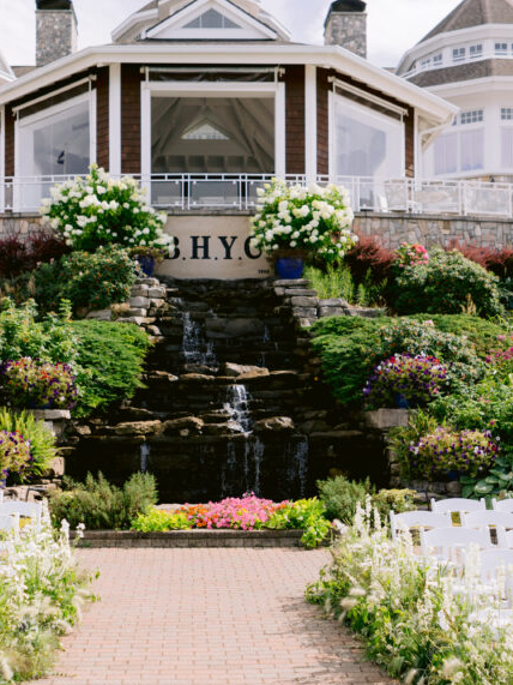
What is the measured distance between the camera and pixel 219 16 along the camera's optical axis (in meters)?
24.3

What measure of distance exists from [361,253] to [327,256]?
813mm

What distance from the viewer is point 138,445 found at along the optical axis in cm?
1406

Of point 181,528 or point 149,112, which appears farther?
point 149,112

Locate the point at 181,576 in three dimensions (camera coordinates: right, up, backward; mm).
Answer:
(-807, -2517, -9705)

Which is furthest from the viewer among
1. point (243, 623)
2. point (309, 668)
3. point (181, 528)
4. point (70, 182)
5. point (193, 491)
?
point (70, 182)

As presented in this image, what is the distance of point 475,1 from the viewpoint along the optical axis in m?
40.2

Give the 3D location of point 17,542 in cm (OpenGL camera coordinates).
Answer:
(-187, -156, -702)

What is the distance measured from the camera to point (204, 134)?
31705 millimetres

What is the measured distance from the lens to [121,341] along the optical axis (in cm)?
1552

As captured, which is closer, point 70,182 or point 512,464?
point 512,464

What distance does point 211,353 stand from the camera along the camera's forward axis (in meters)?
17.1

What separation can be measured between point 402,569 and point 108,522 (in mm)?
5936

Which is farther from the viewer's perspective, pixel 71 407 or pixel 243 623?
pixel 71 407

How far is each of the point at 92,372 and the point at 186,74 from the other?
1127 centimetres

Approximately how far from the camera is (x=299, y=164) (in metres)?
23.1

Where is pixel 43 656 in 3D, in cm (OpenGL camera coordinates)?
(-143, -210, -595)

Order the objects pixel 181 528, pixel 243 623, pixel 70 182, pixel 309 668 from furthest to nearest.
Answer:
1. pixel 70 182
2. pixel 181 528
3. pixel 243 623
4. pixel 309 668

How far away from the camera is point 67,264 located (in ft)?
60.8

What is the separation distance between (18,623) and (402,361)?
8.93 metres

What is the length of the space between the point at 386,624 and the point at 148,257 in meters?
14.5

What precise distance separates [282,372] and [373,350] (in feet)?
6.15

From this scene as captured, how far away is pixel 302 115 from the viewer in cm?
2325
